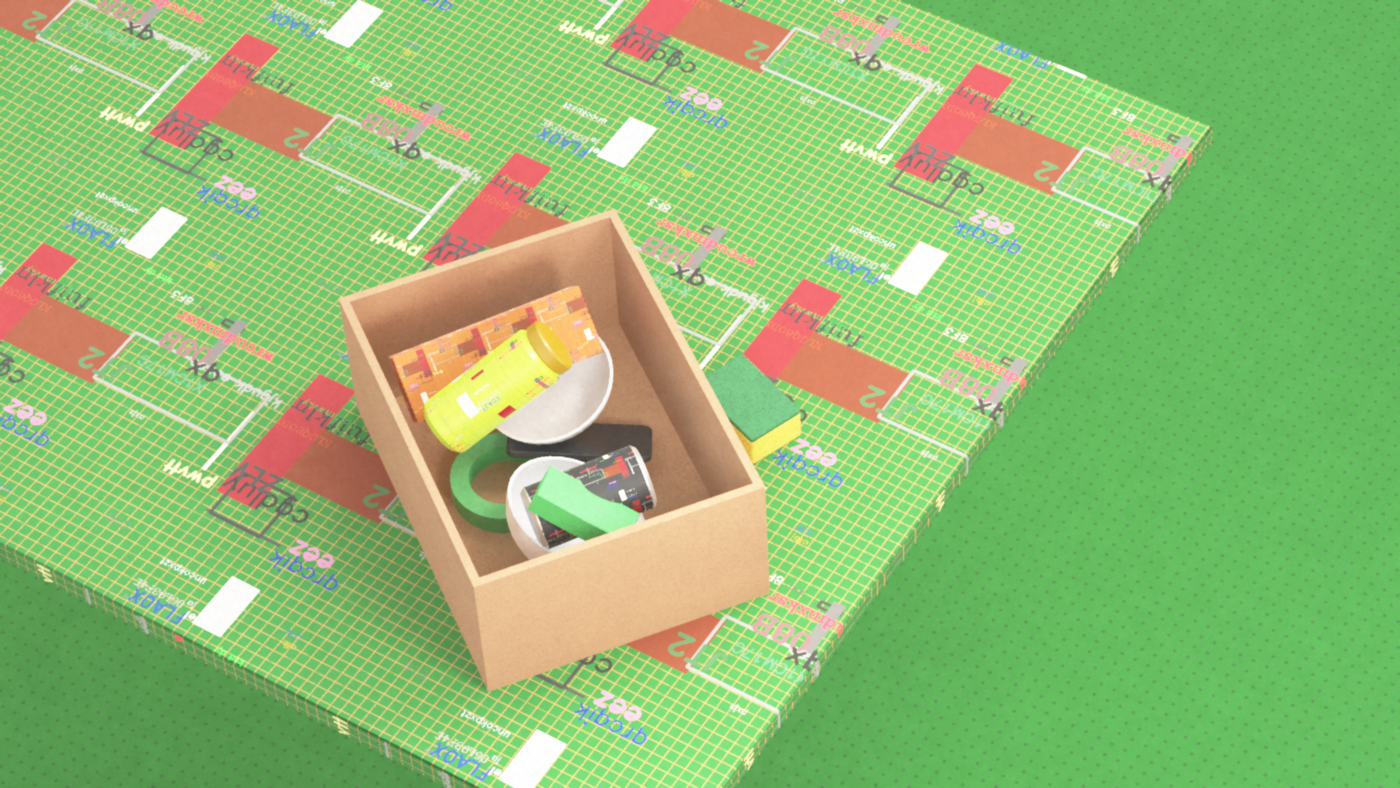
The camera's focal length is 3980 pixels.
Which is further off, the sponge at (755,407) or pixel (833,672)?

That's pixel (833,672).

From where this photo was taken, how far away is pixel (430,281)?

About 13.3 feet from the camera.

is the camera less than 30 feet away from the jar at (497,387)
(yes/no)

Yes.

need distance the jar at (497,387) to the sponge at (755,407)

It's about 1.0 feet.

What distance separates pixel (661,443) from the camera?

I'd say 13.4 feet.

